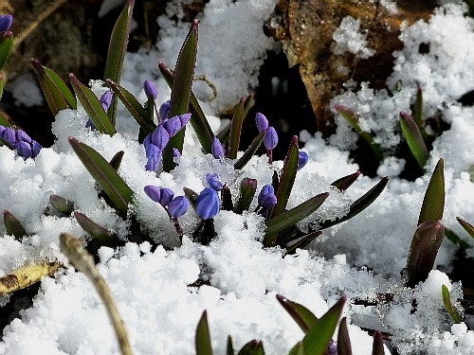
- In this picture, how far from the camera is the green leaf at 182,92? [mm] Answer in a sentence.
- The green leaf at 182,92 appears at a camera distance of 351 mm.
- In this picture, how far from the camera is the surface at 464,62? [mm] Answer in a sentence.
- The surface at 464,62 appears at a camera distance of 427 mm.
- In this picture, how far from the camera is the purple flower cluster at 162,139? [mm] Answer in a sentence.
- The purple flower cluster at 162,139 appears at a camera distance of 333 mm.
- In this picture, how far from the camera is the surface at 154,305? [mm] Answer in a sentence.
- The surface at 154,305 appears at a camera distance of 308 mm.
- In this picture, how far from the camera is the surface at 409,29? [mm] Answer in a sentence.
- The surface at 409,29 appears at a camera distance of 431 mm.
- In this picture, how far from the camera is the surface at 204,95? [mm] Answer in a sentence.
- The surface at 204,95 appears at a camera distance of 452 mm.
